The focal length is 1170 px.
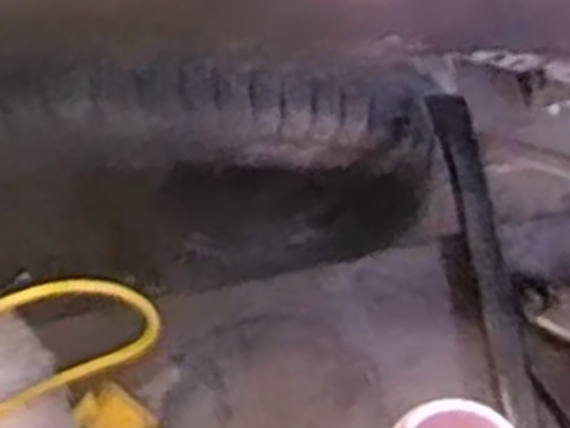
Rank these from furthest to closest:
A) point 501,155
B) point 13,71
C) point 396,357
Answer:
point 501,155 → point 396,357 → point 13,71

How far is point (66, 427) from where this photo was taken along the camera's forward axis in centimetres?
73.1

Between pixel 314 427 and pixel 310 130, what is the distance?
0.772 feet

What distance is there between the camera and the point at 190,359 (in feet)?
2.882

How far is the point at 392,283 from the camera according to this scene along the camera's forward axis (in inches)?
37.17

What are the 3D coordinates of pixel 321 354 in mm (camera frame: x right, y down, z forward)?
(28, 107, 896)

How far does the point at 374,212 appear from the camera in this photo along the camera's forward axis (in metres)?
1.324

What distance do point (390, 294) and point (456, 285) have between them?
2.12 inches

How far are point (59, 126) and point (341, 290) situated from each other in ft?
0.834

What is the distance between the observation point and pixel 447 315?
94.4cm

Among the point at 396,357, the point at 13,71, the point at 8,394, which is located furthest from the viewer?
the point at 396,357

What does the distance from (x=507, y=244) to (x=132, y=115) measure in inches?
12.52

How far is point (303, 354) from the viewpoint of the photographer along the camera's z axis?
894 mm

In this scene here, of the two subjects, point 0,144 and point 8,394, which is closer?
point 8,394

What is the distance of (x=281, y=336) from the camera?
0.895 meters

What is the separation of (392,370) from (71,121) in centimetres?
31.1

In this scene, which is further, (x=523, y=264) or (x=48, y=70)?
(x=523, y=264)

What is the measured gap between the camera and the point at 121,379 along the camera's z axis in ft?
2.788

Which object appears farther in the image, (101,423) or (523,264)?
(523,264)

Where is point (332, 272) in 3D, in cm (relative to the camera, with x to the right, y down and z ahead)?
(3.7, 4.6, 93.0)

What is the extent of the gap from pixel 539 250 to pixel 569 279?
0.032 meters

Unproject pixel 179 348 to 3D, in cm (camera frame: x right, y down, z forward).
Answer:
(-7.9, 10.1, 87.7)

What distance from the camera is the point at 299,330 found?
89.6cm
